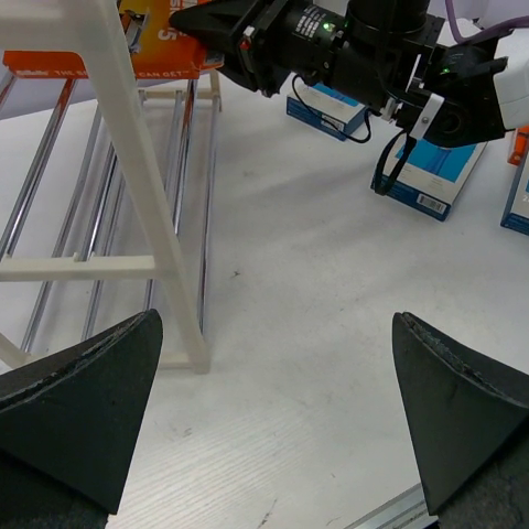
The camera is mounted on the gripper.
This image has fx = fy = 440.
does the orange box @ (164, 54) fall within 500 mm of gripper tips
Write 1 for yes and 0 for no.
1

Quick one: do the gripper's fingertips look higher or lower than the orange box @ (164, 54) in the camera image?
lower

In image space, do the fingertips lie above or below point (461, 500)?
above

